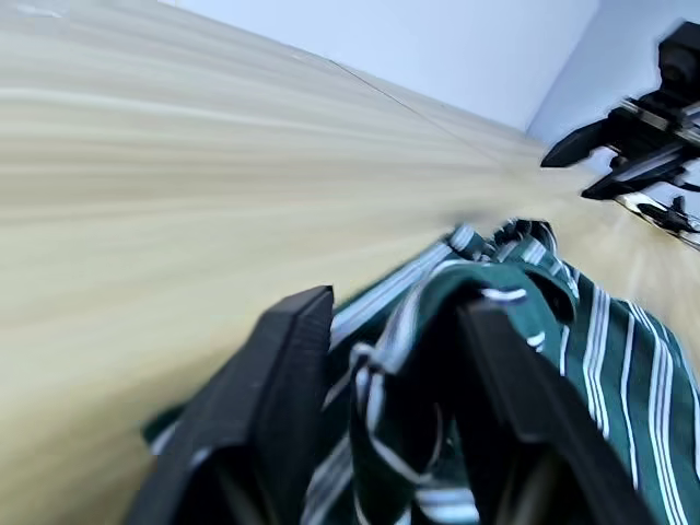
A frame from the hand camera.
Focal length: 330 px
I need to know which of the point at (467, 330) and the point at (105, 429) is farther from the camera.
the point at (105, 429)

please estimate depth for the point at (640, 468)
5.9 in

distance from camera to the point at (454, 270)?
3.3 in

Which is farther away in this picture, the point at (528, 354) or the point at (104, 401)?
the point at (104, 401)

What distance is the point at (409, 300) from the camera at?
3.3 in

